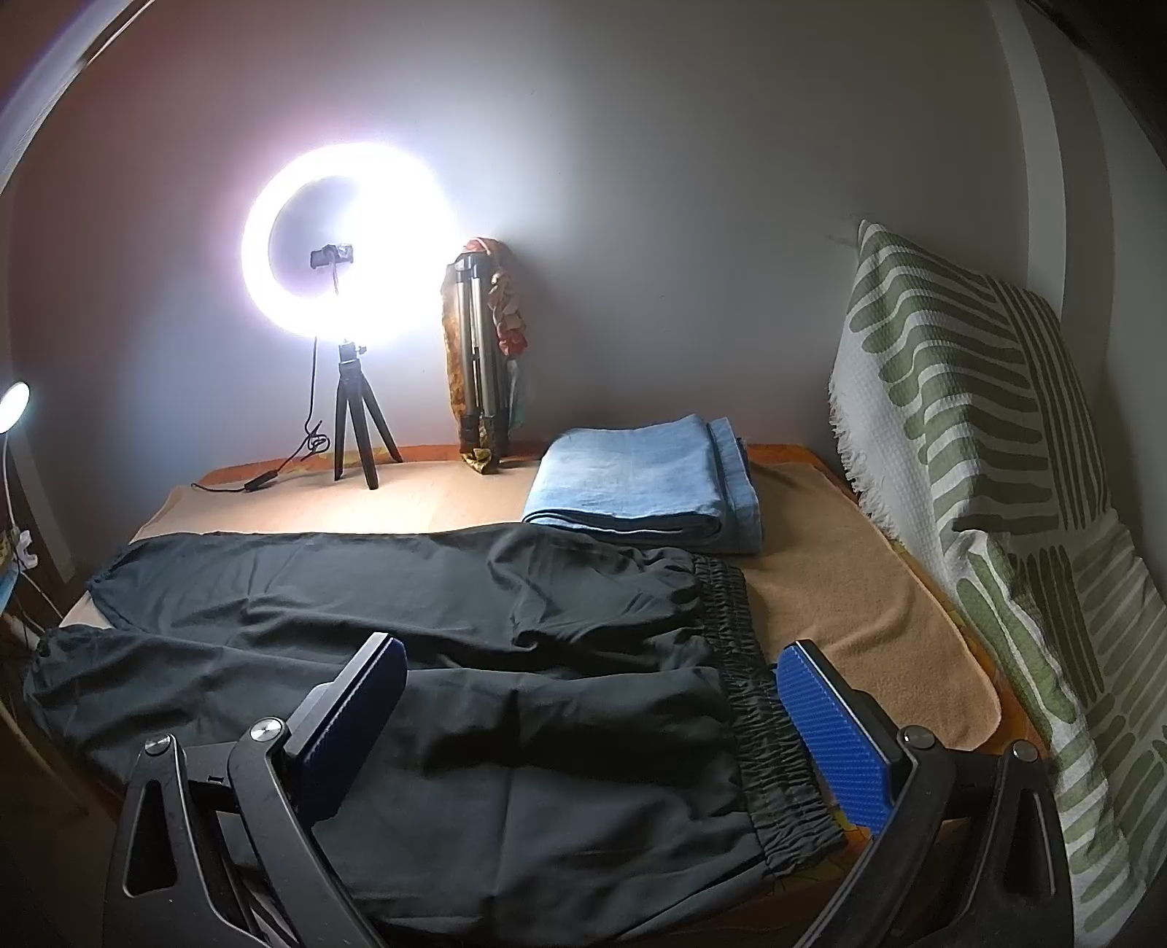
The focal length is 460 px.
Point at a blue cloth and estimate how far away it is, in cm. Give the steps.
Pixel: (658, 485)
Endpoints: (540, 467), (752, 489)
Size in pixels = √((752 - 540)² + (489 - 467)²) = 213 px
True size ≈ 26.8 cm
Depth = focal length · true size / size in pixels = 460 · 26.8 / 213 = 57.9 cm
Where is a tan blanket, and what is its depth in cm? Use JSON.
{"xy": [828, 580], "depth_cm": 45.1}
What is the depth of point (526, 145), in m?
0.53
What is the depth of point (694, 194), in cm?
57.3
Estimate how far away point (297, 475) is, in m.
0.67
